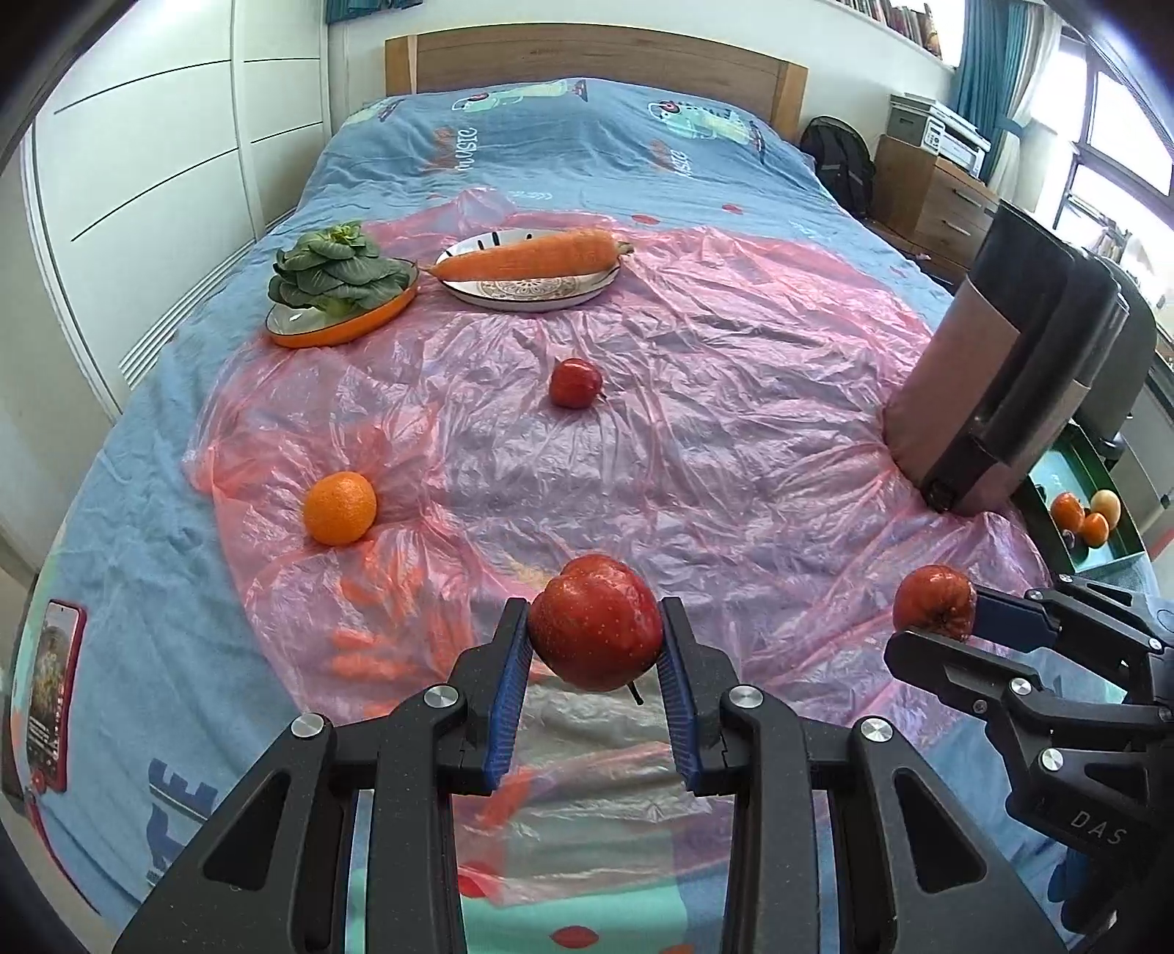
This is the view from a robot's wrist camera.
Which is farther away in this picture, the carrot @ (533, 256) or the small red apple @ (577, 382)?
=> carrot
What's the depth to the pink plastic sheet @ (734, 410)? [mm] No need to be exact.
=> 306
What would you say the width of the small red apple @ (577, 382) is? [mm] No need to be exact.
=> 36
